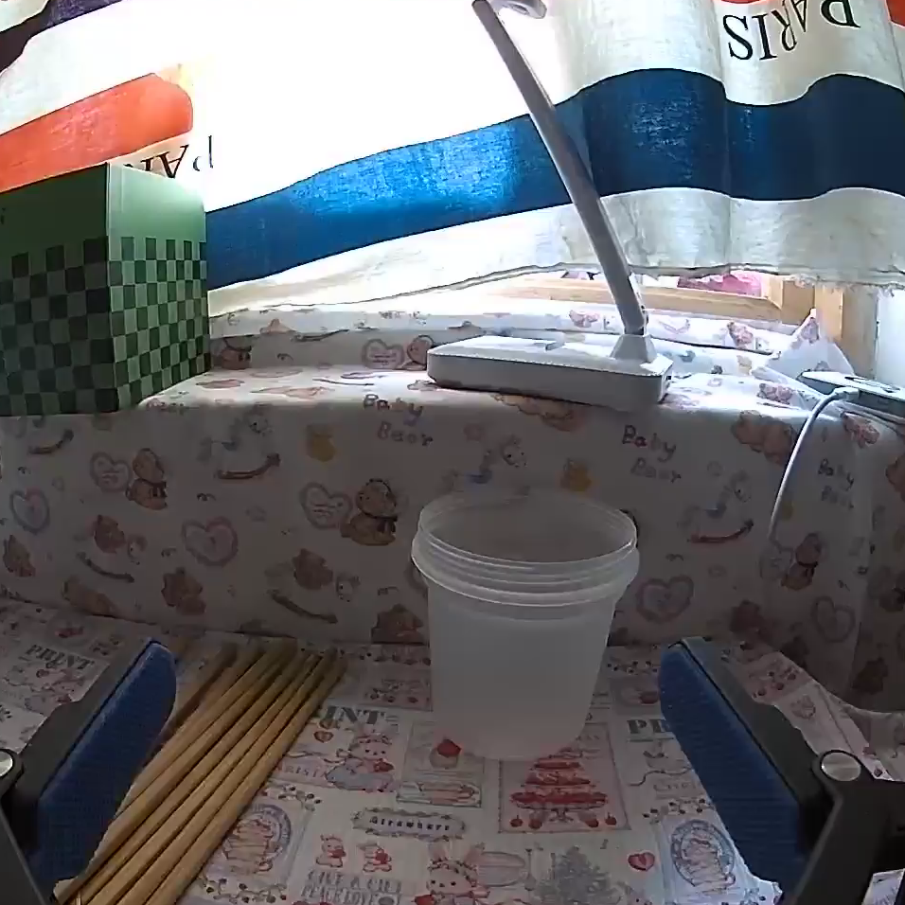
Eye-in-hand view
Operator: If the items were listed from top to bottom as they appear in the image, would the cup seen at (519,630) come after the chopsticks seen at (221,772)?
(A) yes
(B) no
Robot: (B)
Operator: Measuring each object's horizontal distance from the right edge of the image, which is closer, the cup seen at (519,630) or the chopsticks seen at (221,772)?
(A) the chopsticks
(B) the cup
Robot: (B)
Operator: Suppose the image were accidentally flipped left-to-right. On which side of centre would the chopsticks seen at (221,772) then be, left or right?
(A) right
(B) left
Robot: (A)
